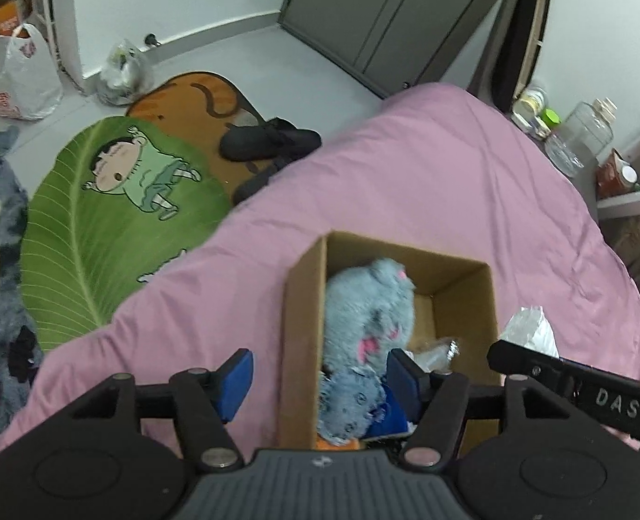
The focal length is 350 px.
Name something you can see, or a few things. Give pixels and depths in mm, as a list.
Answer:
- green leaf mat [92, 222]: 711 mm
- orange mat [194, 97]: 975 mm

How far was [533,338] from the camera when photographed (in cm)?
16.5

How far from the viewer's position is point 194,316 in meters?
0.274

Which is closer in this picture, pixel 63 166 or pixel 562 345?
pixel 562 345

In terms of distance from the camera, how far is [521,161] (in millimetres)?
521

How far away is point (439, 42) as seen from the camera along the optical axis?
3.191 feet

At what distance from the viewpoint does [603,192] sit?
68.8cm

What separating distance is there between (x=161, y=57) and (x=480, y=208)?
1.156 meters

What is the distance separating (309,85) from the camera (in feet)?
3.839

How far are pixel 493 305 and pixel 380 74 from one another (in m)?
1.222

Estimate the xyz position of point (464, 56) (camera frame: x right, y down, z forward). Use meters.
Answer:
(0.485, -0.693, 0.952)

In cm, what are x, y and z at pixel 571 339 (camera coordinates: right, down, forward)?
(36.7, 11.2, 39.8)

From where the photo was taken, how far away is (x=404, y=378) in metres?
0.111

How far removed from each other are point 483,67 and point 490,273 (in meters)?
0.568

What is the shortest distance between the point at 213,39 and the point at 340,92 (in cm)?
55.3

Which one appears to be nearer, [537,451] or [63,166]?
[537,451]

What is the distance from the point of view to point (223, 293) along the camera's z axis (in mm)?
289

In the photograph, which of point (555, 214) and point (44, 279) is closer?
point (555, 214)
